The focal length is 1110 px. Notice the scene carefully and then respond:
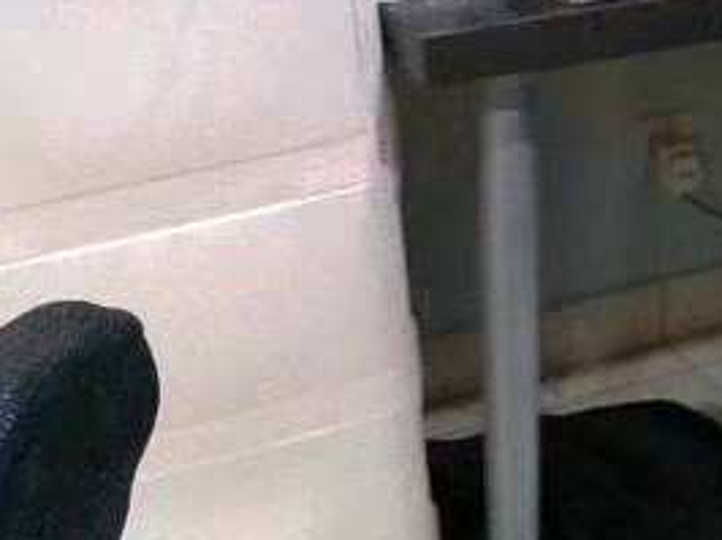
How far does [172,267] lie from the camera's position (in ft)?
2.191

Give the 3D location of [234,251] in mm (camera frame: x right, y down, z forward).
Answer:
(-76, -12, 675)

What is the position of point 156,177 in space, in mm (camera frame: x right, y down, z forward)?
(-117, -53, 641)

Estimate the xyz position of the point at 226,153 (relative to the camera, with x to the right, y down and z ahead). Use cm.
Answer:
(-7.7, -6.8, 64.6)

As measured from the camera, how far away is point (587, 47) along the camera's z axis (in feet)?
2.083

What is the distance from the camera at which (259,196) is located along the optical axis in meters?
0.664

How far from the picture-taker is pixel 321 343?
28.47 inches

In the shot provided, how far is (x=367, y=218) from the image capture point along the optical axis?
695 mm

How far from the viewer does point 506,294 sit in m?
0.766

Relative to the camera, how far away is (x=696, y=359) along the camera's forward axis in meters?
1.389

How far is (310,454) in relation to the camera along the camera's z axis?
761 millimetres

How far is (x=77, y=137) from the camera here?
0.619 meters

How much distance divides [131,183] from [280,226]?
0.094m
